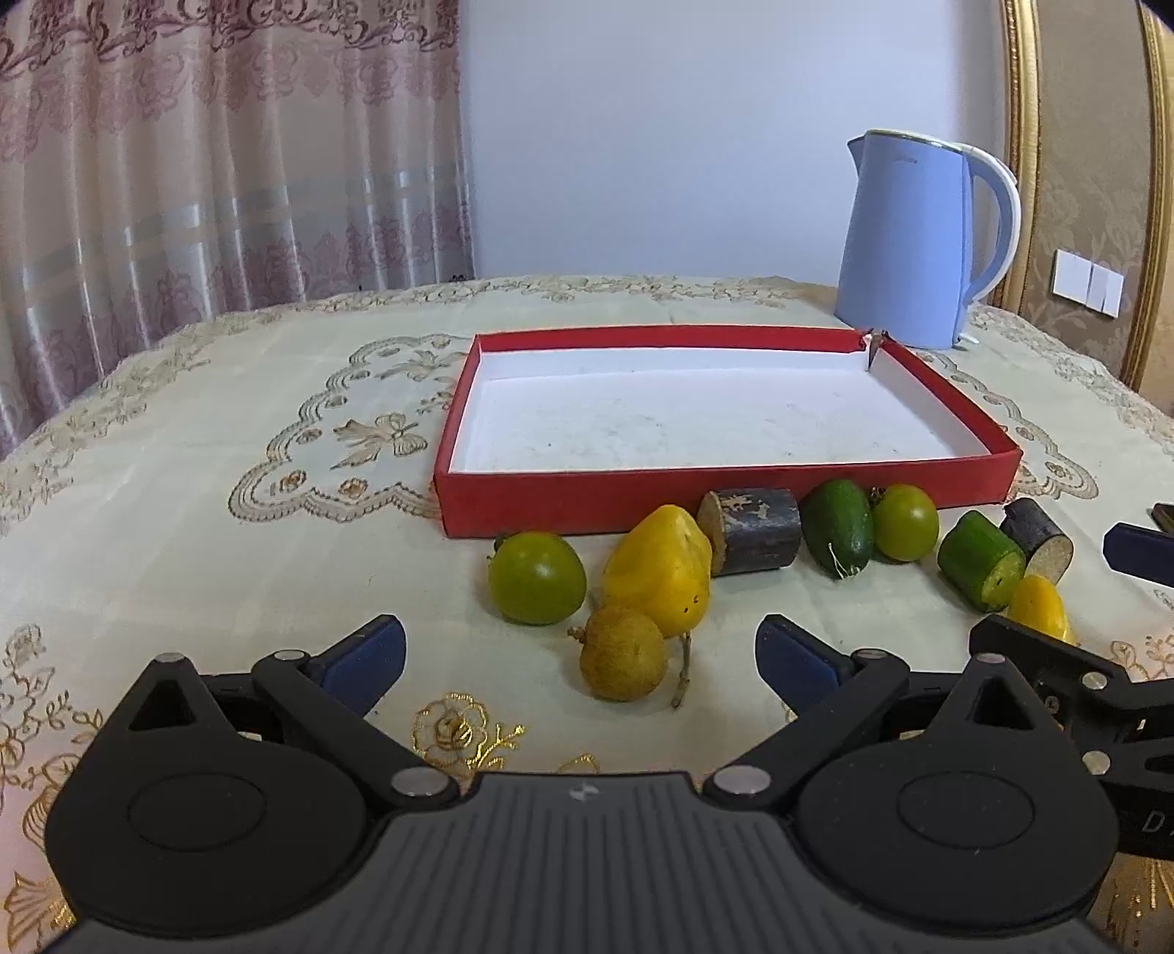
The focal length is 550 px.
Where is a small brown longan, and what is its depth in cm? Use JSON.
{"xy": [622, 653], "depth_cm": 15.8}
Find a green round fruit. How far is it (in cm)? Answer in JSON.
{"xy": [538, 578], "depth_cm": 18.7}
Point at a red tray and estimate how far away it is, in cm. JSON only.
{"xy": [722, 416], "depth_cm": 33.5}
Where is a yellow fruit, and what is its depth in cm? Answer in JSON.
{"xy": [661, 569], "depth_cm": 18.0}
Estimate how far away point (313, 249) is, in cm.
92.4
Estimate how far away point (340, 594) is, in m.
0.210
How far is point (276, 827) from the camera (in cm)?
4.5
